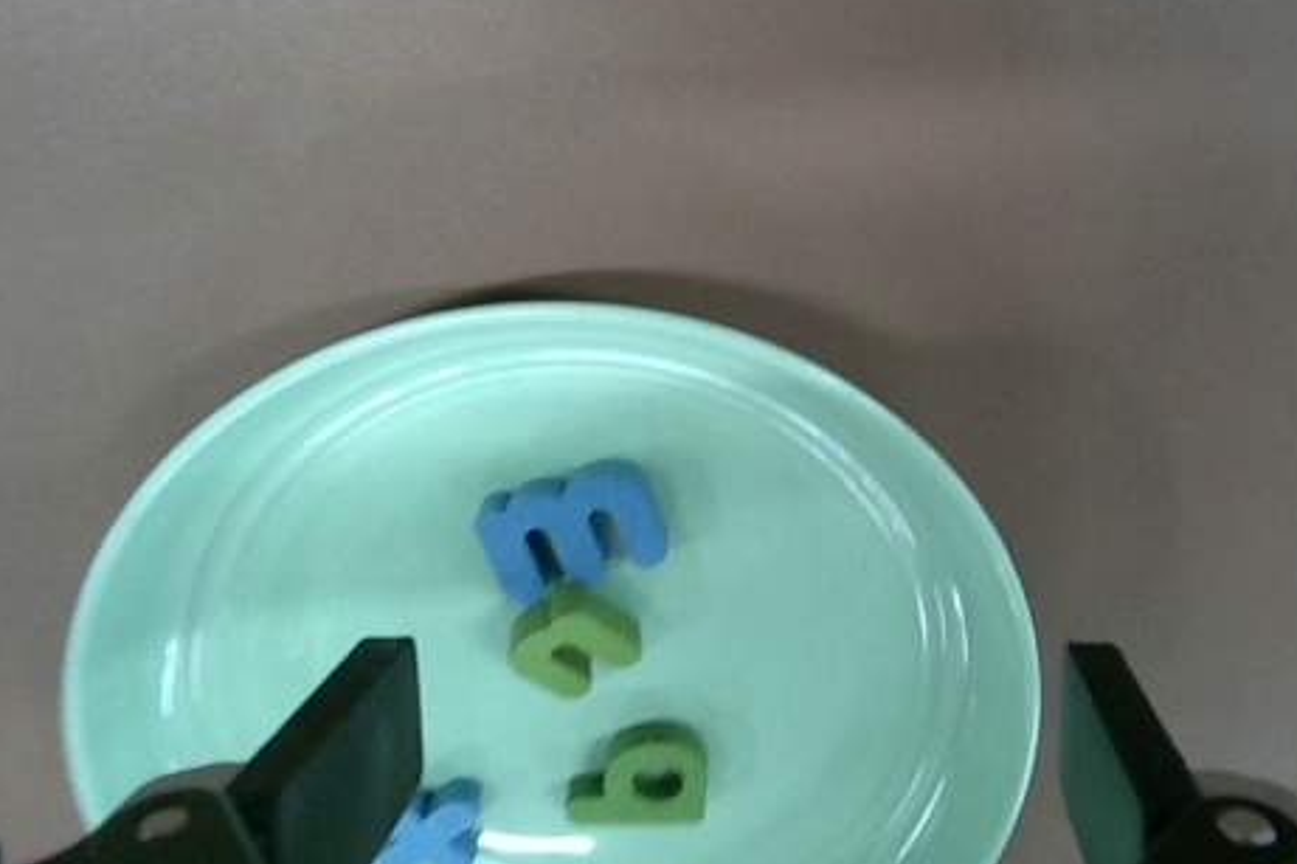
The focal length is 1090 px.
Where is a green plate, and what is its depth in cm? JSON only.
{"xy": [834, 614], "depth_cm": 25.1}
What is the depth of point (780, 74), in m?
0.216
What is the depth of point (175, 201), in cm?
21.2
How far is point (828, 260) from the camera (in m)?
0.229
